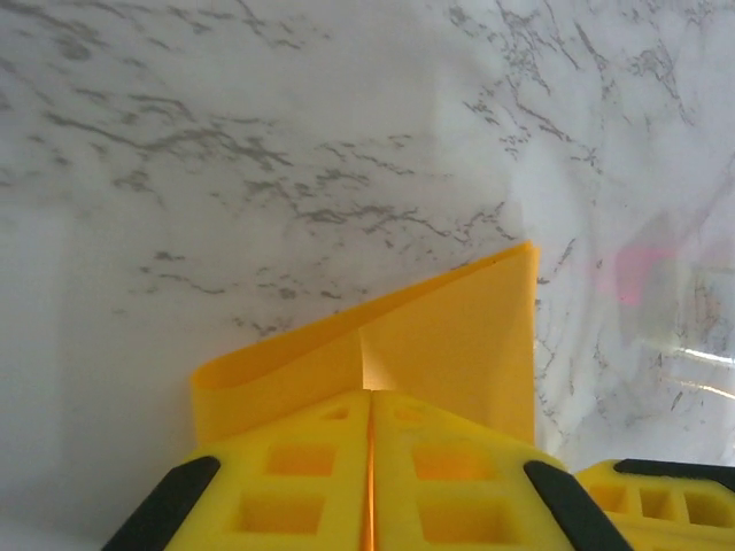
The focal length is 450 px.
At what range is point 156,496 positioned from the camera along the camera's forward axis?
5.5 centimetres

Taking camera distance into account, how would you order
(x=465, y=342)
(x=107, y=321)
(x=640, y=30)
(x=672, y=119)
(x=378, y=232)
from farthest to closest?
(x=672, y=119) → (x=640, y=30) → (x=465, y=342) → (x=378, y=232) → (x=107, y=321)

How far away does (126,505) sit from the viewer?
6.7 cm

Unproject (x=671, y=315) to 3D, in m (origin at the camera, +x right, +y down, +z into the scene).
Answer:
(0.139, 0.019, 0.202)

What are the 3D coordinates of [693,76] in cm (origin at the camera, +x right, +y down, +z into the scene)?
(13.1, -7.9, 17.8)

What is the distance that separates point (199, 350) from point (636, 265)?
6.49 inches

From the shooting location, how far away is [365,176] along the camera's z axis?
8.6 cm

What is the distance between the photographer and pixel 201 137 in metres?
0.066

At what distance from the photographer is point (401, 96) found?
8.8 centimetres

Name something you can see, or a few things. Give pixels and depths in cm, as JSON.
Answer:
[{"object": "paper", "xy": [459, 346], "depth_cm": 11.0}]

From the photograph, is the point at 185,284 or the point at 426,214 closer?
the point at 185,284

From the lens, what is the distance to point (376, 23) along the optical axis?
0.082m

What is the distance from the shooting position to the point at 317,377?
3.38 inches

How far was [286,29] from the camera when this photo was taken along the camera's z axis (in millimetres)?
72

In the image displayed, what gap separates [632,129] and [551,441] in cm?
10.9

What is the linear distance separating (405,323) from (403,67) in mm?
52

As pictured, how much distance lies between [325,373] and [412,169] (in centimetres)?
4.5

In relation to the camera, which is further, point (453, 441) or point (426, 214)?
point (426, 214)
